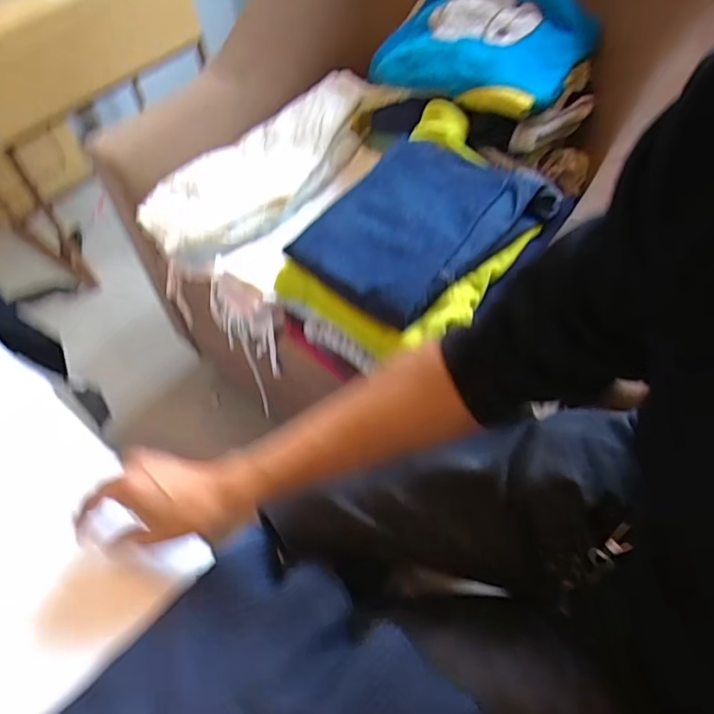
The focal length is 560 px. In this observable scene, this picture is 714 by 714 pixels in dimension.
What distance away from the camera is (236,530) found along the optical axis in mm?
563

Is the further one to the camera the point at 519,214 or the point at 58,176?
the point at 58,176

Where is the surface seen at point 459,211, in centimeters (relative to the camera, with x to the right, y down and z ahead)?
(12.8, -18.2, 70.4)

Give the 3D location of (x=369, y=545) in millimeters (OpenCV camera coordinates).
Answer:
(13, 189, 566)

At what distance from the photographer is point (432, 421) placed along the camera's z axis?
18.51 inches

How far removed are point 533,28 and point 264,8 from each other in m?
0.497

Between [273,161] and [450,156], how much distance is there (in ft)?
1.067

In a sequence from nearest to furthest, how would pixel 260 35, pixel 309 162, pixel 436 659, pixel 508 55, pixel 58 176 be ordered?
pixel 436 659 → pixel 508 55 → pixel 309 162 → pixel 260 35 → pixel 58 176

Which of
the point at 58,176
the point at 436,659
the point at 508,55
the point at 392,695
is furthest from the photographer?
the point at 58,176

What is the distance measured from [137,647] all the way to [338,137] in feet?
2.639

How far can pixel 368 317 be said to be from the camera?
64.9cm

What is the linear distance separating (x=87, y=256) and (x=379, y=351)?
1160mm

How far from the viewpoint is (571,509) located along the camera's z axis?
51.5 centimetres

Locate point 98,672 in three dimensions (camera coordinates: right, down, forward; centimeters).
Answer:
(-21.4, 26.1, 46.7)

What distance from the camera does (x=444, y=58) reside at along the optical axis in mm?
833

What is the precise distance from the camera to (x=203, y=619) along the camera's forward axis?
49.5cm

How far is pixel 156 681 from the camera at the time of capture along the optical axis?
0.448 meters

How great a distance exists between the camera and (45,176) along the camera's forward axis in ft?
5.700

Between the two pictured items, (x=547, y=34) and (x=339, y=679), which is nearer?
(x=339, y=679)

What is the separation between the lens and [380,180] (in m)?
0.752

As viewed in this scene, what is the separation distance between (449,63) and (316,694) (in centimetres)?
81.2

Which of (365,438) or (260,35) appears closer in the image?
(365,438)

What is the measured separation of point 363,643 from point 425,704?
68 mm
